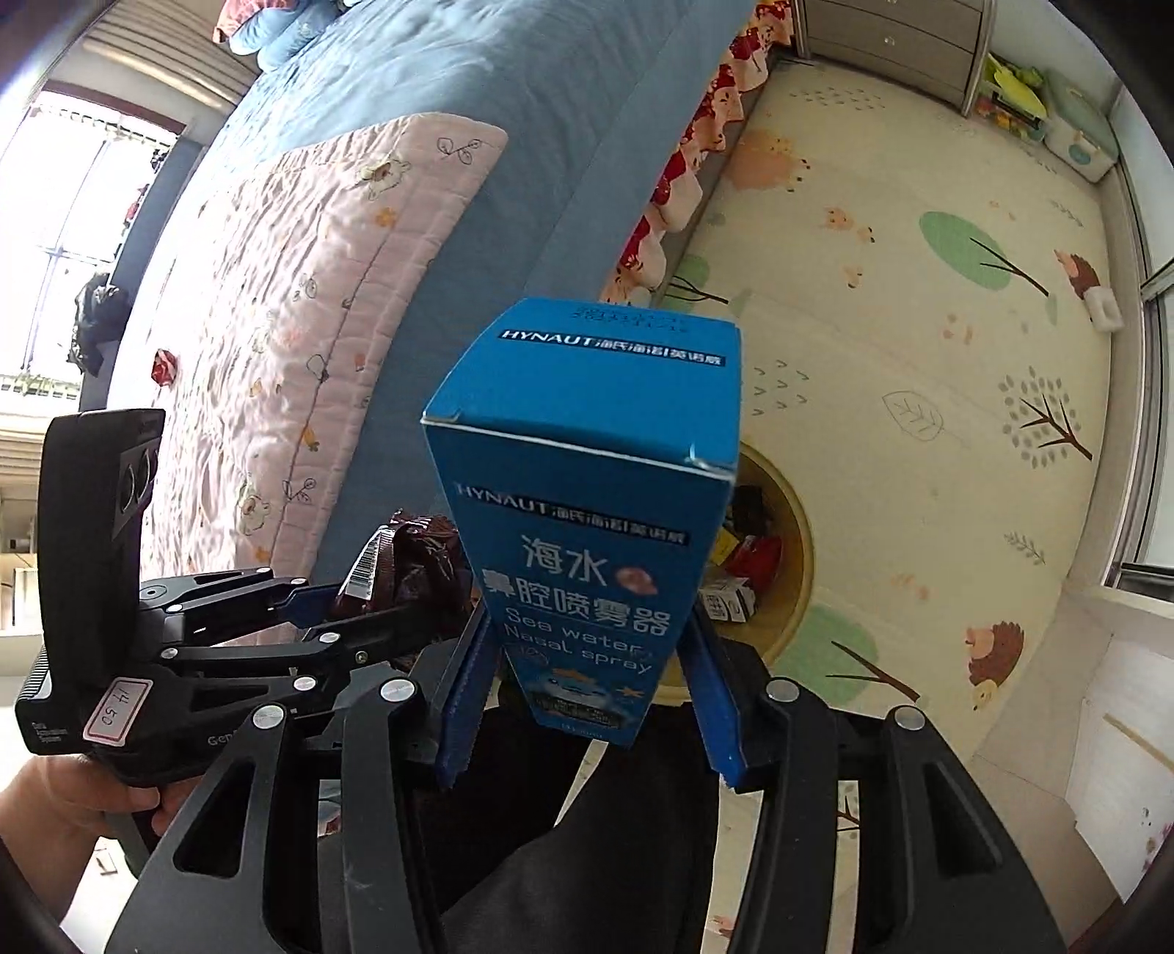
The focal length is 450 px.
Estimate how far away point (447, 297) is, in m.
0.348
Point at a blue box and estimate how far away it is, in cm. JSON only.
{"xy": [580, 432], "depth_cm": 6.0}
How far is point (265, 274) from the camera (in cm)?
33.1
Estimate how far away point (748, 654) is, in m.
0.090
